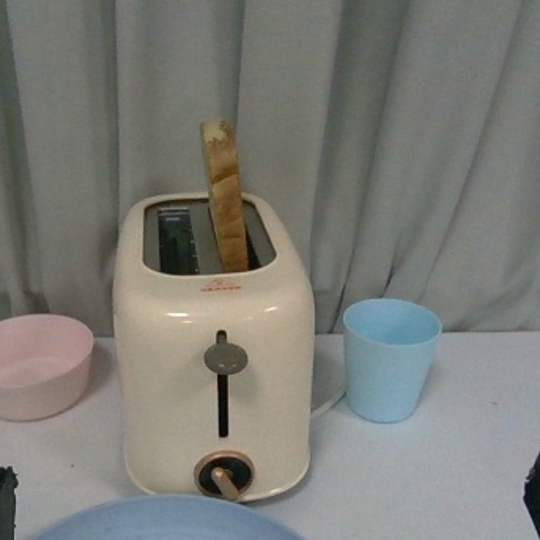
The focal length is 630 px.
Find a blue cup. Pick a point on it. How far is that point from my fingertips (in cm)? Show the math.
Where the fingertips would meet: pixel (245, 471), depth ≈ 10.0 cm
Blue cup: pixel (381, 381), depth ≈ 49.0 cm
Forward = object depth - fingertip depth = 49.0 - 10.0 = 39.0 cm
Right of the fingertips ≈ 13.7 cm
Down from the fingertips ≈ 1.8 cm
Distance = √(forward² + right² + down²) = √(39.0² + 13.7² + 1.8²) = 41.4 cm
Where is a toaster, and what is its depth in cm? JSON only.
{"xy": [214, 345], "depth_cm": 35.7}
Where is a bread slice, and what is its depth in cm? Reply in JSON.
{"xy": [218, 134], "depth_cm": 40.8}
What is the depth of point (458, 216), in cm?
55.3
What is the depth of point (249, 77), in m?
0.48
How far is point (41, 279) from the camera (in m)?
0.58
